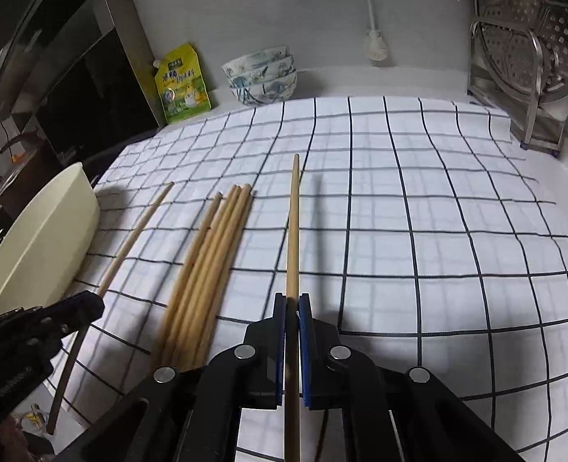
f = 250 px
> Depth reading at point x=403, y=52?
34.3 cm from the camera.
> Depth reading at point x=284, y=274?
16.8 cm from the camera.
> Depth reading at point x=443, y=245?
15.1 cm from the camera.
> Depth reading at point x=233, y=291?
16.8 cm from the camera.
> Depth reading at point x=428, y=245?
15.5 cm from the camera.
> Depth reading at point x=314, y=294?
15.3 cm from the camera.
